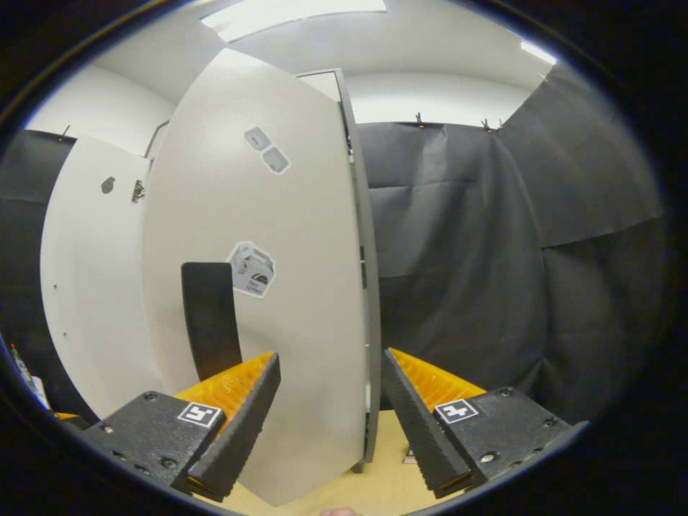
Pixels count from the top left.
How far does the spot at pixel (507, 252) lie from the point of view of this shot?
Somewhere near 0.771 m.
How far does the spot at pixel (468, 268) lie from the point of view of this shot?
Somewhere near 0.802 m.
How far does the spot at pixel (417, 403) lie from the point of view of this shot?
Somewhere near 0.081 m.
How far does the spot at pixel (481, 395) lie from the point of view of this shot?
Somewhere near 0.071 m.
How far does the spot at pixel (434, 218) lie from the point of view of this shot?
Somewhere near 0.822 m.
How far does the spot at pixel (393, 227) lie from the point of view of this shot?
Somewhere near 0.837 m.
